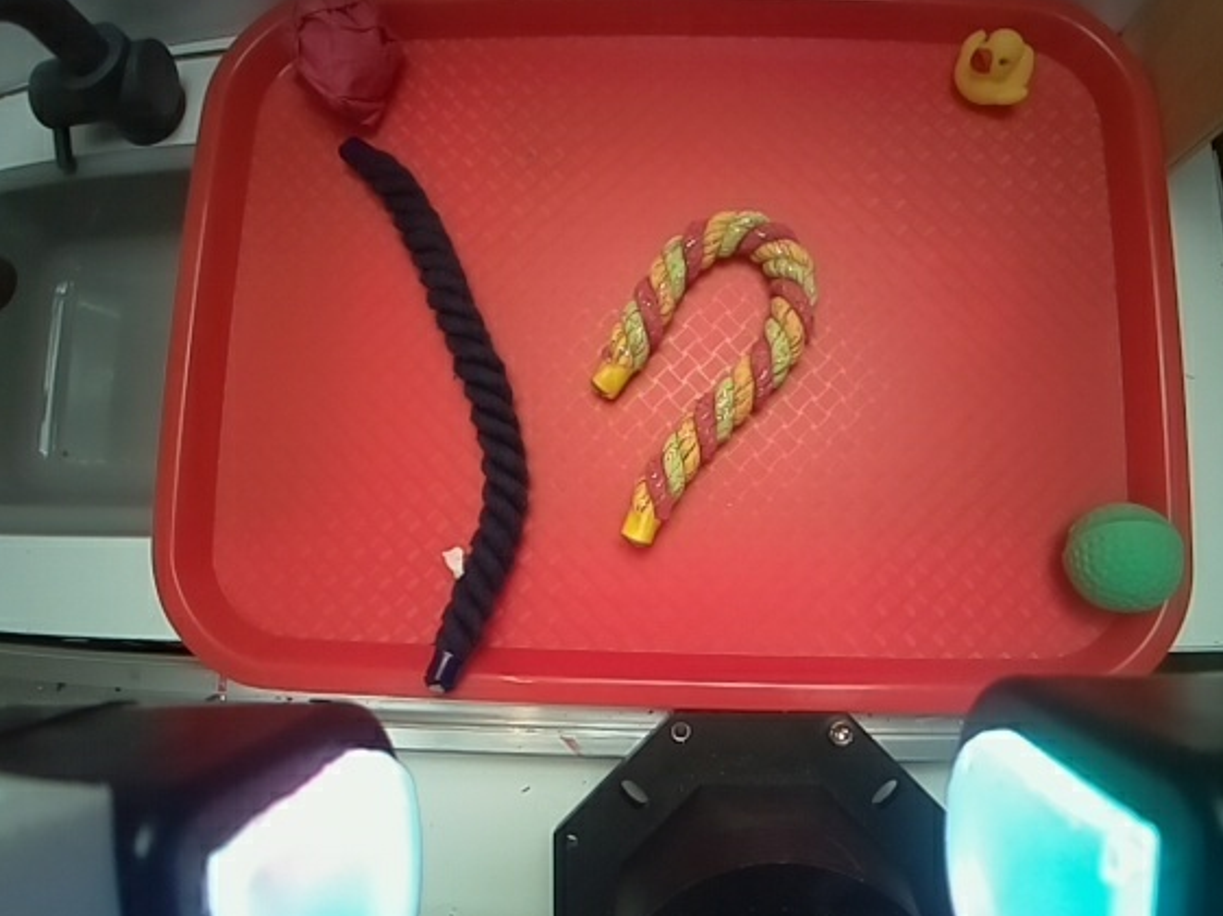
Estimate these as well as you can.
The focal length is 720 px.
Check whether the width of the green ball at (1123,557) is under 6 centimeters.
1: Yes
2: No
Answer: 1
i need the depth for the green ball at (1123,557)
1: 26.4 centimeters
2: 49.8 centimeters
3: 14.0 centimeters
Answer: 1
